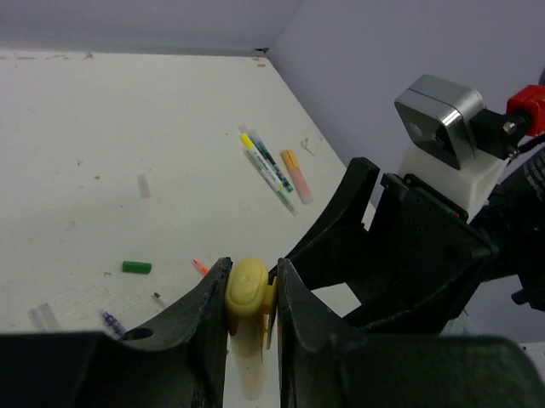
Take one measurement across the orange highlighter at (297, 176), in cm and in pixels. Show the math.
Actual size ≈ 11.6 cm
Edge pixels: (286, 150), (309, 203)
Size in the image = √((309 - 286)² + (203 - 150)²) = 58 px
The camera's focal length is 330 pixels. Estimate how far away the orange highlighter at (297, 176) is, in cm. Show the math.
Distance = focal length · actual size / size in the image = 330 · 11.6 / 58 = 66.0 cm
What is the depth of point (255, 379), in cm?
17.1
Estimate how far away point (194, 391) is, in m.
0.068
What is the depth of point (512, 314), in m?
0.721
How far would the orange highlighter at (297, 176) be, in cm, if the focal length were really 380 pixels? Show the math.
Distance = focal length · actual size / size in the image = 380 · 11.6 / 58 = 76.0 cm
